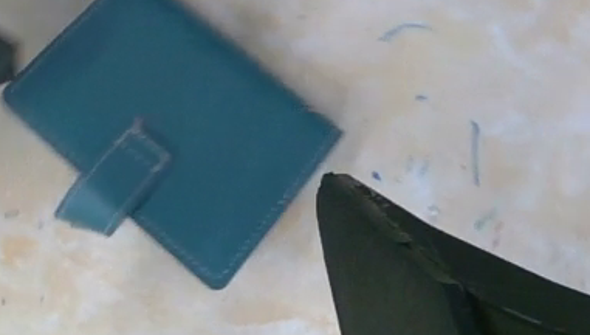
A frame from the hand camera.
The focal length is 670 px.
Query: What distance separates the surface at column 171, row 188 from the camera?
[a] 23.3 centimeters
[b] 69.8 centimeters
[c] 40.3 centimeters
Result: [a] 23.3 centimeters
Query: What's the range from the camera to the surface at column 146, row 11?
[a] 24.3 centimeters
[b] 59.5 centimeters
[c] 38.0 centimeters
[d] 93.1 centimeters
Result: [a] 24.3 centimeters
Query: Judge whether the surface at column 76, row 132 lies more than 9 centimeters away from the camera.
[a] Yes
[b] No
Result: [a] Yes
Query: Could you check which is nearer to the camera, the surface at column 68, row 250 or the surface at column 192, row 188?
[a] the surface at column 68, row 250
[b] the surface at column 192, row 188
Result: [b] the surface at column 192, row 188
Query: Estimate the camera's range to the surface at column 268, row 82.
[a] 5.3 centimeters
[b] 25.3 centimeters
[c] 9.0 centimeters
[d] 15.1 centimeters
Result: [b] 25.3 centimeters
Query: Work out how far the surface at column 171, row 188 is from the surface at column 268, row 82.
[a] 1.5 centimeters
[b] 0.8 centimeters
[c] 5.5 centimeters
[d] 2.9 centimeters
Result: [c] 5.5 centimeters
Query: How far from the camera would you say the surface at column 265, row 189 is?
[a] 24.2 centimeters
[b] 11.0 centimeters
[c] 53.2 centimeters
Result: [a] 24.2 centimeters
